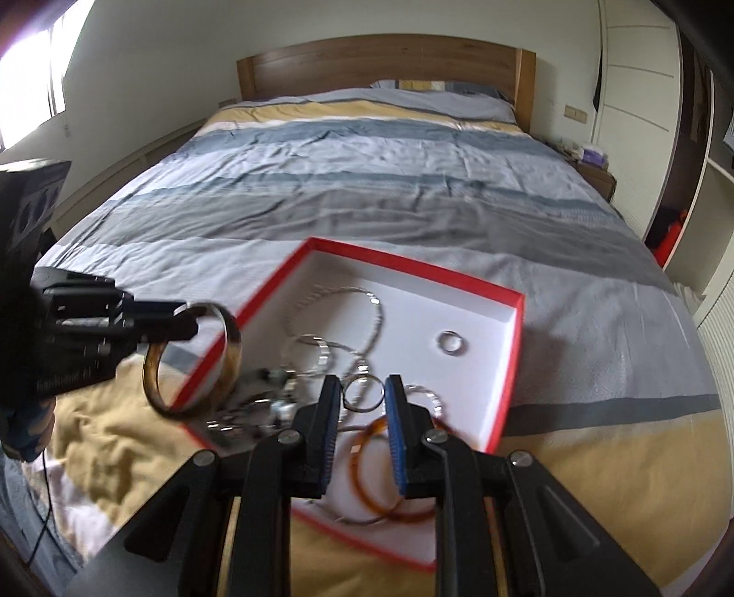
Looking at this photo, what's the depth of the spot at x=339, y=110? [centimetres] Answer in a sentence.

Seen from the camera, the spot at x=339, y=110 lies at a depth of 104.0 cm.

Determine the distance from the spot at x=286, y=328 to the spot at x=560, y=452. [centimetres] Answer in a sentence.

From the spot at x=286, y=328 to the spot at x=560, y=452 it is 24.6 cm.

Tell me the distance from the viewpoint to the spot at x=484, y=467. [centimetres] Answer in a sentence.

The estimated depth of the spot at x=484, y=467 from the camera is 6.5 cm.

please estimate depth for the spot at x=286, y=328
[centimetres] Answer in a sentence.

The range from the camera to the spot at x=286, y=328 is 24.6 cm.

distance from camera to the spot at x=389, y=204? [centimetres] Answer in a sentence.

The spot at x=389, y=204 has a depth from the camera of 39.6 cm.

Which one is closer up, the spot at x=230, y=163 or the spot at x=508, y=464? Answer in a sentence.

In the depth comparison of the spot at x=230, y=163 and the spot at x=508, y=464, the closer one is the spot at x=508, y=464.

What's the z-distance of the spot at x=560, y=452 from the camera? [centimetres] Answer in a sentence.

The distance from the camera to the spot at x=560, y=452 is 14.2 cm.

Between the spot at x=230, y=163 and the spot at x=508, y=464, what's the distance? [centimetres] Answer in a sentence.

Measured point to point, the spot at x=230, y=163 and the spot at x=508, y=464 are 84.8 cm apart.

